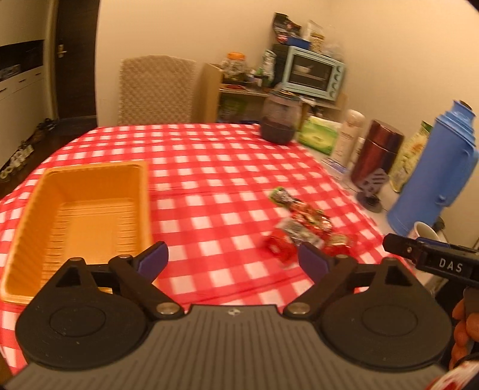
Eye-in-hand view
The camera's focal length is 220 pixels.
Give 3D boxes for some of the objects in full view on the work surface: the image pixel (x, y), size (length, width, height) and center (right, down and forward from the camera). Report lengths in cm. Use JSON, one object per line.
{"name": "wrapped candy", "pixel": [283, 242], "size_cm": [8.2, 7.3, 2.3], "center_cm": [8.9, 8.0, 36.5]}

